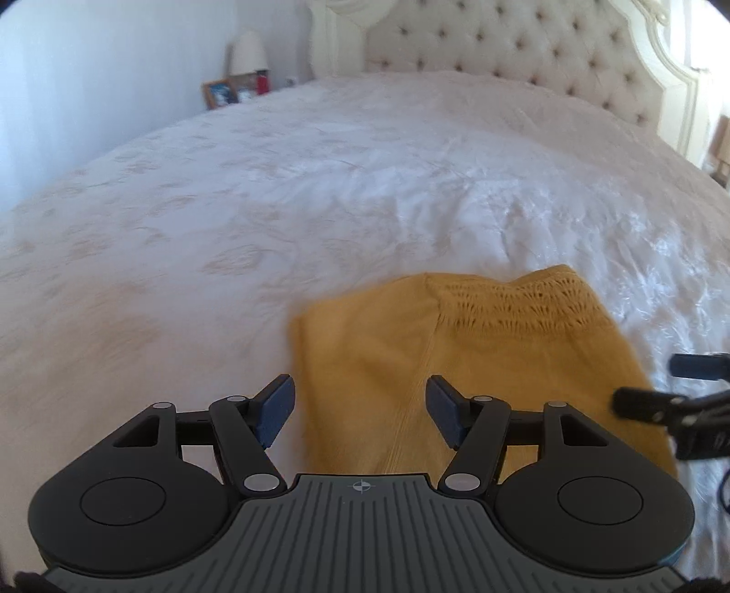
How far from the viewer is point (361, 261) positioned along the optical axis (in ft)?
0.942

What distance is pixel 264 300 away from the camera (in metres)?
0.245

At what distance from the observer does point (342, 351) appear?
20.4cm

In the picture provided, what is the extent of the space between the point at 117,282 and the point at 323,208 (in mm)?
229

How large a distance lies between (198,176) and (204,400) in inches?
15.48

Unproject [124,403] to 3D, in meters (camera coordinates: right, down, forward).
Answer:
(-0.149, 0.061, 0.170)

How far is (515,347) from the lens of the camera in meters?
0.200

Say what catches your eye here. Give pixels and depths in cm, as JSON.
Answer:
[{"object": "mustard-yellow knitted garment", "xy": [456, 365], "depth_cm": 19.3}, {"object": "white bedspread", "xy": [274, 205], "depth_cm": 36.4}, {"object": "tufted cream headboard", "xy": [525, 46], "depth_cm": 90.9}, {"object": "lamp", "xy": [246, 53], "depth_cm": 125.1}]

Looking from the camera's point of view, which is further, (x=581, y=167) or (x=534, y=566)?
(x=581, y=167)

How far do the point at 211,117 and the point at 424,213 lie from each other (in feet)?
2.275

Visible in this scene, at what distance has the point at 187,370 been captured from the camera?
0.194 meters

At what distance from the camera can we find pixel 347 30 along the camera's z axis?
44.80 inches

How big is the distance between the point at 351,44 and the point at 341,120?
883mm

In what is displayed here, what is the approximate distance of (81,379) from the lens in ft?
0.578

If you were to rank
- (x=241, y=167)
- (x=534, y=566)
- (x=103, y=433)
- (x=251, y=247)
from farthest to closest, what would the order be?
(x=241, y=167)
(x=251, y=247)
(x=103, y=433)
(x=534, y=566)

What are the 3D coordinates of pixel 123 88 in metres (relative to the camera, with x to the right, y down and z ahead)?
(-1.009, -0.921, 0.940)

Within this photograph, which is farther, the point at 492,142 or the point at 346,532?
the point at 492,142

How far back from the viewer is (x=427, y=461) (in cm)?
15.1
